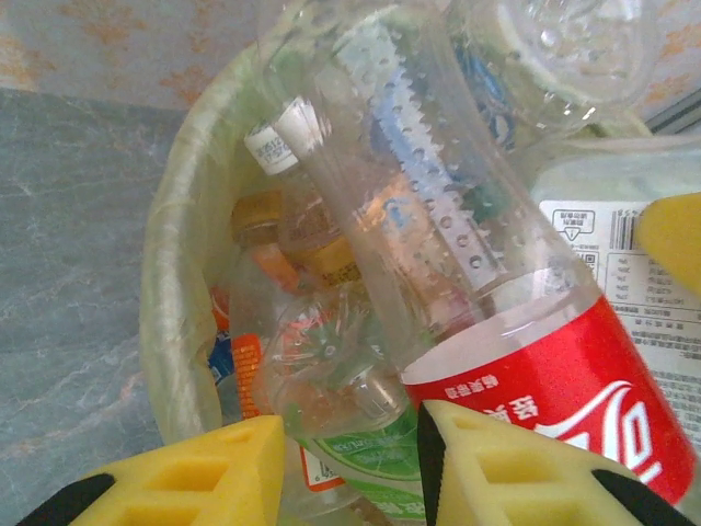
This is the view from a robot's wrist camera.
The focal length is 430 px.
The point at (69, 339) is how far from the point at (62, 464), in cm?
~9.2cm
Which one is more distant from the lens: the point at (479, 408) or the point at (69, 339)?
the point at (69, 339)
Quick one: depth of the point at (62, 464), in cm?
~31.3cm
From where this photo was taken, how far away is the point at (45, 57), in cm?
~36.4cm
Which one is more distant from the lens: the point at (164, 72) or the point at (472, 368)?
the point at (164, 72)
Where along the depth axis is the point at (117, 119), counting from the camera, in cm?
~41.8cm
